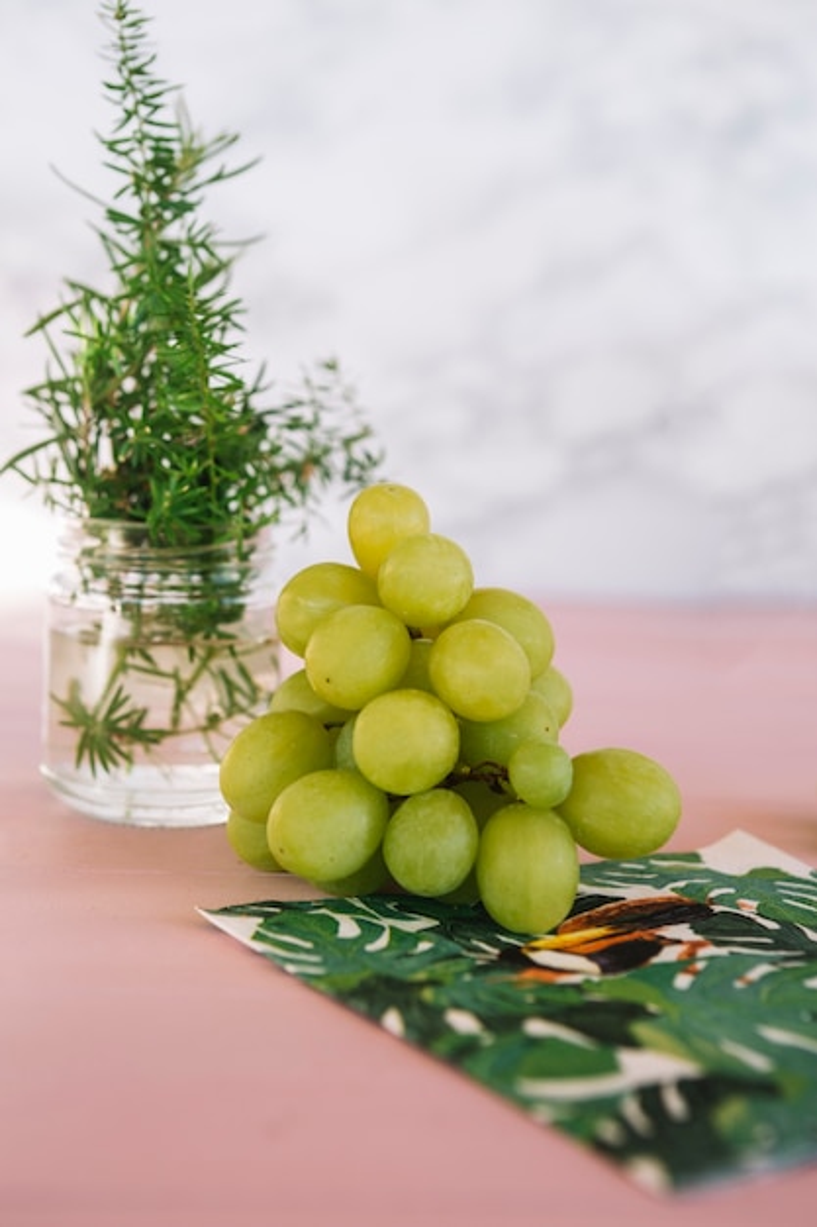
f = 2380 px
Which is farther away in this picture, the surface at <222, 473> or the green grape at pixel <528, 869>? the surface at <222, 473>
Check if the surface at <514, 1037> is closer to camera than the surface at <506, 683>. yes
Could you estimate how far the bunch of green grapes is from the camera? 526 millimetres
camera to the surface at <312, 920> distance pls 528 millimetres
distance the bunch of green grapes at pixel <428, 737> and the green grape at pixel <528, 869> 36 millimetres
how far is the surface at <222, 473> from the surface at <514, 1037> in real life 204 millimetres
